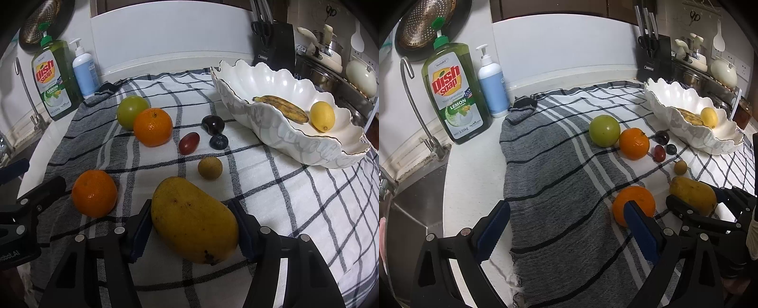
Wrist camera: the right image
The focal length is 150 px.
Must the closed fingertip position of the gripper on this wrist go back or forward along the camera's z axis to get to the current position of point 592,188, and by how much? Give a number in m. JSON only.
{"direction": "forward", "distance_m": 0.044}

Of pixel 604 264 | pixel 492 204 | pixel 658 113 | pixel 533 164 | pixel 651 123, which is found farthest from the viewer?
pixel 651 123

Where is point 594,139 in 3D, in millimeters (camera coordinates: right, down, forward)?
(40, -32, 208)

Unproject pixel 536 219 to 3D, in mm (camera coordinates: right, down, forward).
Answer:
(-33, 64, 151)

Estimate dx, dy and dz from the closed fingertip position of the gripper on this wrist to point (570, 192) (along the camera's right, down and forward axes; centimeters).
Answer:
(0.5, 0.4, 4.3)

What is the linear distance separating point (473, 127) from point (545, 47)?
28.1 cm

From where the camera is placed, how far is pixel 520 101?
0.309m

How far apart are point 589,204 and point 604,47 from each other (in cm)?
49.6

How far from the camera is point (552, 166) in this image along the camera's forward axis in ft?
0.670

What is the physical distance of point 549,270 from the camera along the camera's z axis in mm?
113

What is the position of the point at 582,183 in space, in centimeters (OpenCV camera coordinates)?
(2.0, 2.8, 18.1)

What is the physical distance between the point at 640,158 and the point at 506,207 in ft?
0.596

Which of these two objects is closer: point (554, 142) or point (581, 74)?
point (554, 142)

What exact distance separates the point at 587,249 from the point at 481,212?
14.2cm

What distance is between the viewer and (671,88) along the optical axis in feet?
0.998

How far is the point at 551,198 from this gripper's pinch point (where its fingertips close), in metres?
0.043

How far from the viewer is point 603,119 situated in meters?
0.200

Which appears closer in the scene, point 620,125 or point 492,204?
point 492,204

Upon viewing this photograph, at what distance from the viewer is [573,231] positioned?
0.140m

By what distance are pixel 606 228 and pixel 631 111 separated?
269 millimetres

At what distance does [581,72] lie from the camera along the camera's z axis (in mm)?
398

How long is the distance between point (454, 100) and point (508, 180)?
0.655 ft

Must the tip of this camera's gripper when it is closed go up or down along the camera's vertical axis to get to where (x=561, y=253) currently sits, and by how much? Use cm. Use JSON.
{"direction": "down", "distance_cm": 5.8}

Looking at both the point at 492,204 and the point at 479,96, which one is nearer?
the point at 492,204

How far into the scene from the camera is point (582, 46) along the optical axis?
34.7 cm

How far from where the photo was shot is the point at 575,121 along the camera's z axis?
27.8cm

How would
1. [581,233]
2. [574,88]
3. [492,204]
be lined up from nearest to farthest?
1. [581,233]
2. [492,204]
3. [574,88]
